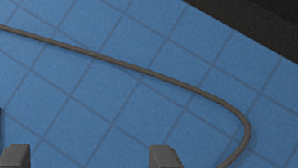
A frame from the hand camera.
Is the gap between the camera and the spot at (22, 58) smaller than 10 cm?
no
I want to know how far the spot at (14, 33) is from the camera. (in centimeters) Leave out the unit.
29.9
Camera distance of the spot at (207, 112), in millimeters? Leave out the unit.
306
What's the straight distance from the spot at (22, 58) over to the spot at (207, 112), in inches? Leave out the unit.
6.9
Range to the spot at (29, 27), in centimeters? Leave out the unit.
30.5
